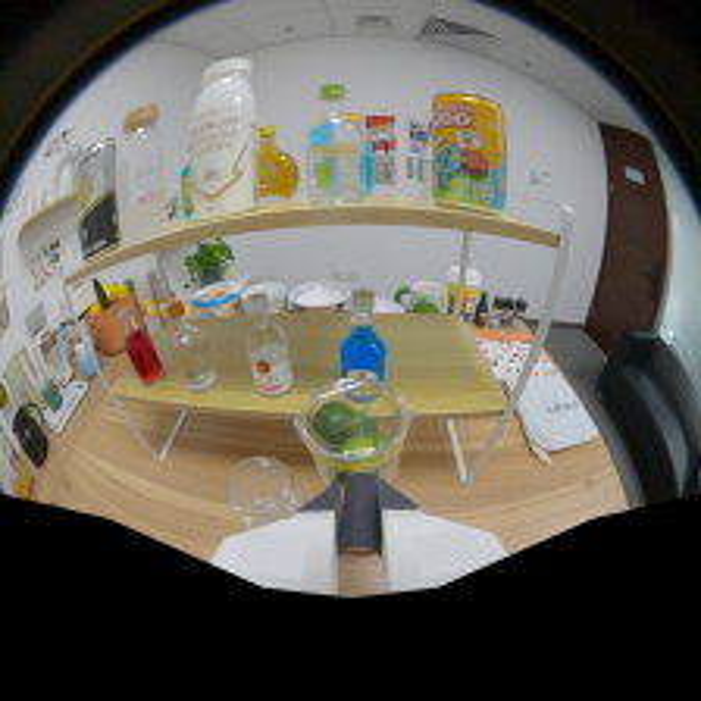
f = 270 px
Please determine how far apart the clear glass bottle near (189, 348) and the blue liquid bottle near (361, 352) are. 0.164 m
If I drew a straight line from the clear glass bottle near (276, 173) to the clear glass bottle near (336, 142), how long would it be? 0.127 m
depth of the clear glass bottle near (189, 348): 0.231 m
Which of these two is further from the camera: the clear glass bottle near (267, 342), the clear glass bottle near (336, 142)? the clear glass bottle near (267, 342)
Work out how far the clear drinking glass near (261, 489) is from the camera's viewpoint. 0.254 m
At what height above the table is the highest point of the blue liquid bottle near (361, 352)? 0.257 m
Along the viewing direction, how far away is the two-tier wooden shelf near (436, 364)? 0.294 m
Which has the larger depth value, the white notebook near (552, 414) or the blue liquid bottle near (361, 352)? the white notebook
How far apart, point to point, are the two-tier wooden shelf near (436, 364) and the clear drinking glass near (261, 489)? 0.236 m
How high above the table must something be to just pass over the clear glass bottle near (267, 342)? 0.252 m
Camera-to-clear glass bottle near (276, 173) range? 0.228 m
